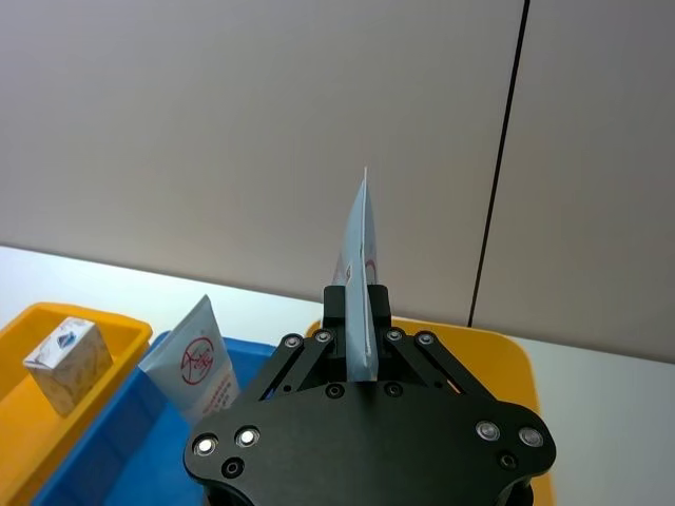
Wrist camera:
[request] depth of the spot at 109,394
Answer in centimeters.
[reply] 41.9 centimeters
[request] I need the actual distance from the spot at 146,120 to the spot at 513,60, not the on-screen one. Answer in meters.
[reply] 0.405 meters
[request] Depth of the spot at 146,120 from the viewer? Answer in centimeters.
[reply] 49.3 centimeters
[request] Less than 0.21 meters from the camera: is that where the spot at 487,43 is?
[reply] no
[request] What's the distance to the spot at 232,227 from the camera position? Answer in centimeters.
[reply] 56.5 centimeters
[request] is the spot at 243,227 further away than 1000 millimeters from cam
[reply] no
